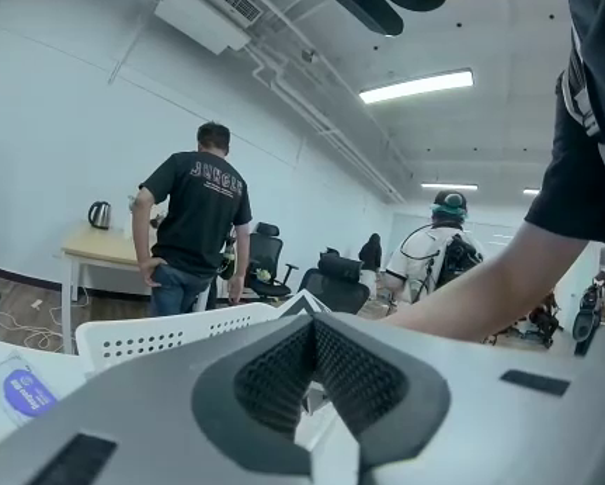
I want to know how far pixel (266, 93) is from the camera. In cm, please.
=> 256.0 centimeters.
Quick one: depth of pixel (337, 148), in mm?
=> About 3430 millimeters.
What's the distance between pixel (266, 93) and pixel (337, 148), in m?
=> It's about 1.527 meters.
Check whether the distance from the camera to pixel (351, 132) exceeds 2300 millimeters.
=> Yes.
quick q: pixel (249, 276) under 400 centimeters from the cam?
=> Yes.
